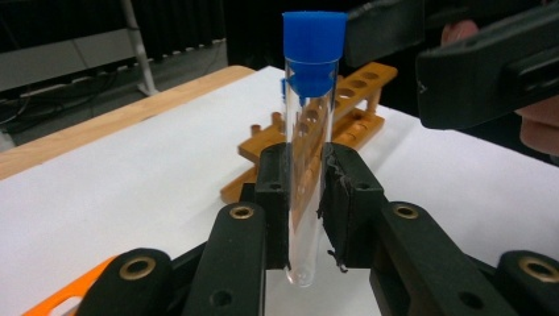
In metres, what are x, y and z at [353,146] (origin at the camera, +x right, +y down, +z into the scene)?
(0.090, -0.014, 0.346)

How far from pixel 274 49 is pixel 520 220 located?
4.115ft

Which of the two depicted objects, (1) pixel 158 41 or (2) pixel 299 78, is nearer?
(2) pixel 299 78

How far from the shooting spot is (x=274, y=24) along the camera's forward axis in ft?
4.191

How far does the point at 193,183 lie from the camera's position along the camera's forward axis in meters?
0.312

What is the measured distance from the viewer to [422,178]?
32.5cm

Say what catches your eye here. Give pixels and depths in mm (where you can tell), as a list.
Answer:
- blue cap [314, 40]: 59 mm
- wooden rack [350, 112]

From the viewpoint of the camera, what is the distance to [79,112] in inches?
63.54

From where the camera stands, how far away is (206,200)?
29.3 centimetres

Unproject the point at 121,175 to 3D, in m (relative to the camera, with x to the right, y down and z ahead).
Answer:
(-0.176, 0.019, 0.318)

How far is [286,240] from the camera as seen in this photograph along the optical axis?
0.086 meters

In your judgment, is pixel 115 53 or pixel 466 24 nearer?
pixel 466 24

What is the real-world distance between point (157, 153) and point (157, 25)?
2.097 metres

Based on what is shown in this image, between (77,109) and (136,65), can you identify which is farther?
(136,65)

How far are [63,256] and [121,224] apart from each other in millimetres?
49

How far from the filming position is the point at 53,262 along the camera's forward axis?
0.776 feet

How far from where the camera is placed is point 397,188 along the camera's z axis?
0.311 m

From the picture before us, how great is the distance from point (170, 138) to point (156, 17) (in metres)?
2.067
